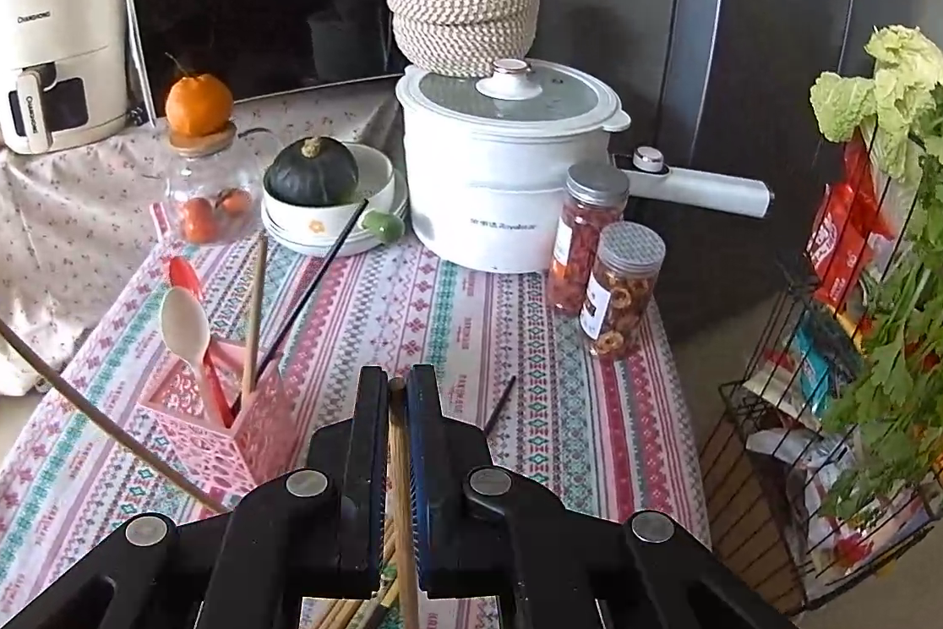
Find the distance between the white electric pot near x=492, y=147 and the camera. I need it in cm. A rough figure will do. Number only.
45

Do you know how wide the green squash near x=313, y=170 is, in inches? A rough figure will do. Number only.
4

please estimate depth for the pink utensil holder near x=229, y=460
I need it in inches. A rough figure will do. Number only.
12

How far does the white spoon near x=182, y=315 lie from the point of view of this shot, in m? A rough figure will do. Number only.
0.33

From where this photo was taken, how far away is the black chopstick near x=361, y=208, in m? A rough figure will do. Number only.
0.54

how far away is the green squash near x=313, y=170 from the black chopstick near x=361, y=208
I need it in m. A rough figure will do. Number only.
0.07

